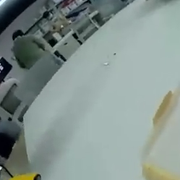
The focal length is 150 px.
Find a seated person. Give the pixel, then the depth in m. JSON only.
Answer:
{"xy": [30, 50], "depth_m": 2.259}

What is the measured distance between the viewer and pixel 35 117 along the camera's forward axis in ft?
2.515

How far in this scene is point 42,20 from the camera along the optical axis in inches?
192.60

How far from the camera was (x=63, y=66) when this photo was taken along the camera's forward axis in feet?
3.331

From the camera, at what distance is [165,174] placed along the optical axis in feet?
0.522

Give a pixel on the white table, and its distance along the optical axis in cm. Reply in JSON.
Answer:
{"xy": [90, 116], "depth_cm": 38.8}

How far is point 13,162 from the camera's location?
3014mm

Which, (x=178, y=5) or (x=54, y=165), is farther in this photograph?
(x=178, y=5)

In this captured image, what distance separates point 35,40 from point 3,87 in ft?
2.895

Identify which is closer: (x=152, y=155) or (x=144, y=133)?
(x=152, y=155)

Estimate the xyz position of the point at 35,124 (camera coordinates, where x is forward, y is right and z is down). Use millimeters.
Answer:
(683, -265, 154)

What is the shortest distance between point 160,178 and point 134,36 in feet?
1.707

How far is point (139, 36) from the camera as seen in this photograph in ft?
1.695

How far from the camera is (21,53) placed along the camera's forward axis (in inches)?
87.87

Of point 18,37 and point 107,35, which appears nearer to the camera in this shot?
point 107,35

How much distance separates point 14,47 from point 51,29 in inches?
91.01

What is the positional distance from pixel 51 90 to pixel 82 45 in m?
0.411

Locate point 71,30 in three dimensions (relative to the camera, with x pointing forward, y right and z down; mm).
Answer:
(3006, -441, -1220)

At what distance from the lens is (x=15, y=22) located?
4.570 metres
